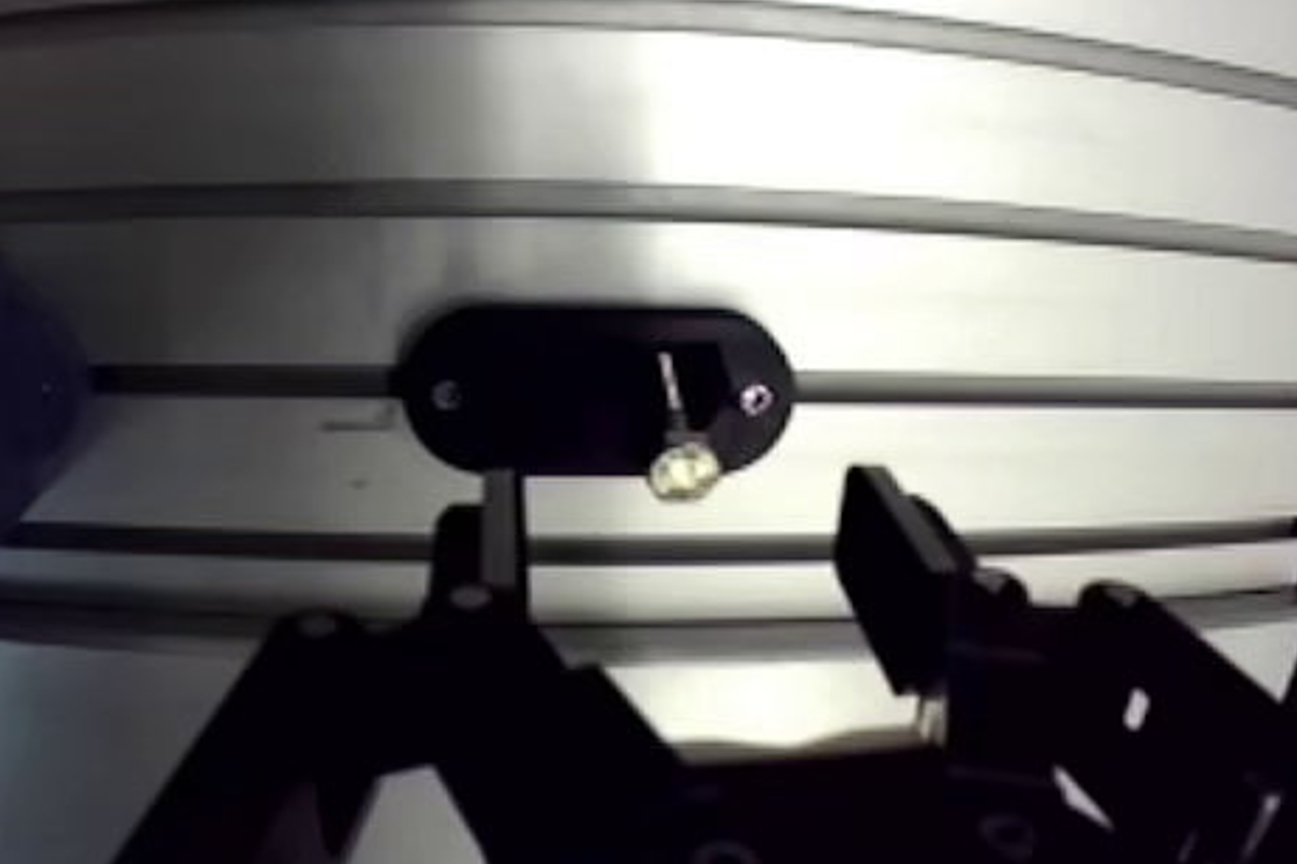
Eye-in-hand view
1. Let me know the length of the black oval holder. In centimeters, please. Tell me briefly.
around 10.5 cm
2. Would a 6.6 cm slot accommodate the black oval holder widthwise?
Yes.
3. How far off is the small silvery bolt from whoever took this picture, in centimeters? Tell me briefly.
It's roughly 24.6 cm from the lens.
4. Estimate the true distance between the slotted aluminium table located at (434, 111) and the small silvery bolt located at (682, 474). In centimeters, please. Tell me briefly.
Somewhere around 11.0 cm.
